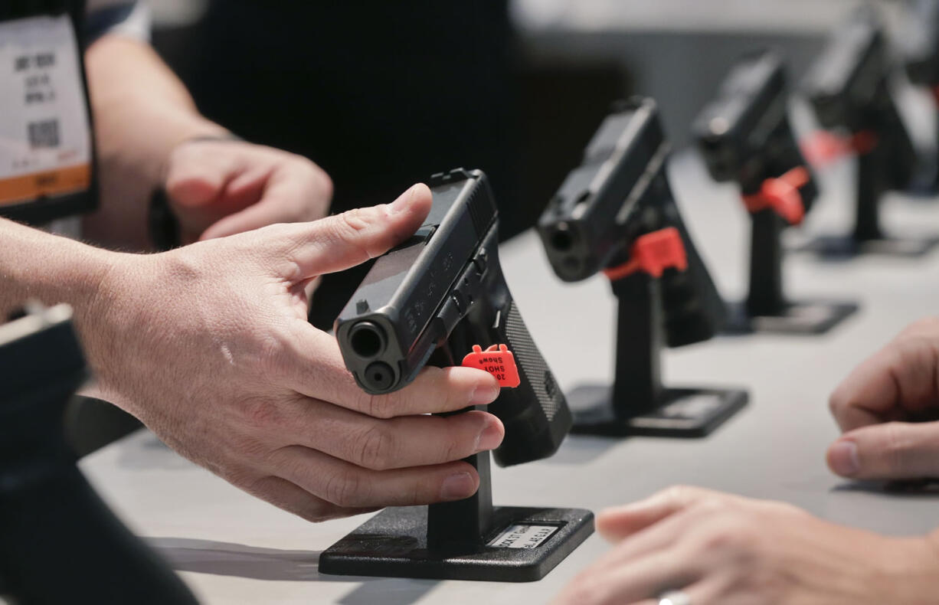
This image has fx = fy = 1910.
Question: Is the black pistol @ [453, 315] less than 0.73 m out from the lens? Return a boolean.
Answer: false

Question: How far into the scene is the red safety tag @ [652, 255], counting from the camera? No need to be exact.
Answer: ~1.23 m

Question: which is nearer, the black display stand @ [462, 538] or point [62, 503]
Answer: point [62, 503]

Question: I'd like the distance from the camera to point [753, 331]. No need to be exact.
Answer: ~1.50 m

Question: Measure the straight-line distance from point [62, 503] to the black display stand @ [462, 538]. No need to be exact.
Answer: ~0.29 m

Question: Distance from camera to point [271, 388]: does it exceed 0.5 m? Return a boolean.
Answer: true

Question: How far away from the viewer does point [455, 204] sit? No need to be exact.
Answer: ~0.99 m

